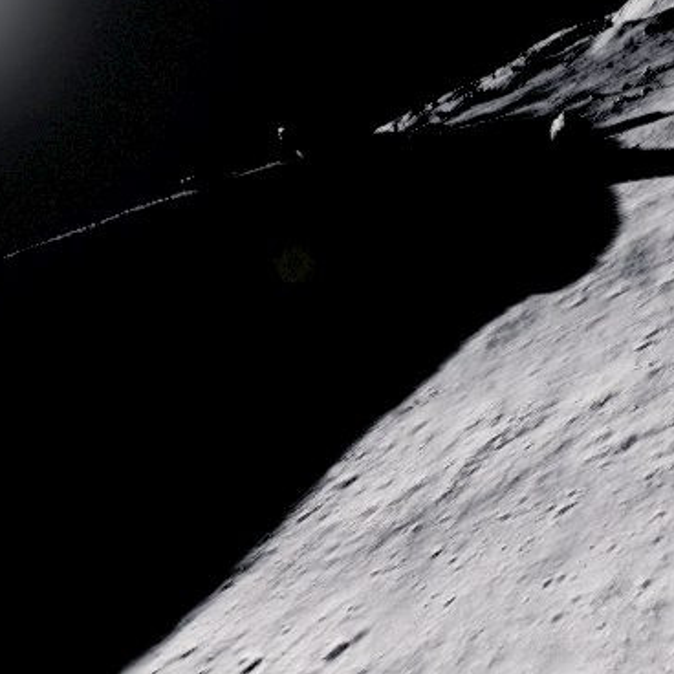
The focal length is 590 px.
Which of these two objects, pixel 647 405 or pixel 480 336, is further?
pixel 480 336

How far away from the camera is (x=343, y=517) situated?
22.3 metres

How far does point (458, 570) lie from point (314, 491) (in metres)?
11.6

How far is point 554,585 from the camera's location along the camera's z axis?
1237 cm

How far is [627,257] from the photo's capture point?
31.0 metres

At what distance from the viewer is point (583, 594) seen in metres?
11.6

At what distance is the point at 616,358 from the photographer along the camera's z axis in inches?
820

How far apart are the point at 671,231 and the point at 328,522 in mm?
24764

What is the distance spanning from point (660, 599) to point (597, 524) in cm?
299

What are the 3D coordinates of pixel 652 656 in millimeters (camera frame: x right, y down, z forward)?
(5504, 5579, 9367)

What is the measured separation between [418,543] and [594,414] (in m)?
6.98

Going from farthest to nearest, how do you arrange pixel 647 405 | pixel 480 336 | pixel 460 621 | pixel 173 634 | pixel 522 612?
pixel 480 336 > pixel 173 634 > pixel 647 405 > pixel 460 621 > pixel 522 612

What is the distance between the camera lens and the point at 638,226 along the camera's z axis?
115ft

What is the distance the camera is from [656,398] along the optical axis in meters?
16.8

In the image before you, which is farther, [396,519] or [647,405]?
[396,519]

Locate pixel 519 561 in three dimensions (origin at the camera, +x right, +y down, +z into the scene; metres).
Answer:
(4.53, 5.56, 13.80)

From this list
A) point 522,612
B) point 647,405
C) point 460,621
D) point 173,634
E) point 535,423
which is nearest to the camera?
point 522,612

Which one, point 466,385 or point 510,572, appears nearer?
point 510,572

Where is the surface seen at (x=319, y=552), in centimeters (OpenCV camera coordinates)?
(-51, 777, 2103)

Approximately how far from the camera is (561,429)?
18.4 meters

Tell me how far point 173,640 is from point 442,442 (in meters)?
12.1

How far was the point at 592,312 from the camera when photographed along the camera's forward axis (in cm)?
2633

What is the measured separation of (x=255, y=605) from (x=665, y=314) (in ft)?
62.2
